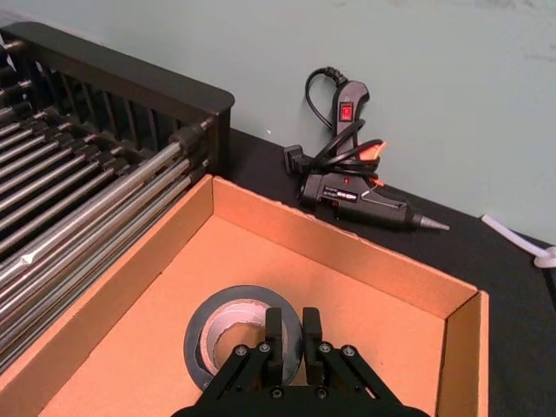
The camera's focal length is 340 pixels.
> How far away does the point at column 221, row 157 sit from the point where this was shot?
Looks like 0.254 metres.
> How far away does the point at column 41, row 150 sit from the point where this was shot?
Looks like 0.288 metres.
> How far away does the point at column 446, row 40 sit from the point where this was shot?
Looks like 0.235 metres.
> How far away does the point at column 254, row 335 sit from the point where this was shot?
Looks like 0.209 metres.
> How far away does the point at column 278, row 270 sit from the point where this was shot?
Looks like 0.247 metres.
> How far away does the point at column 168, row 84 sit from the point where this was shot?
Looks like 0.244 metres.
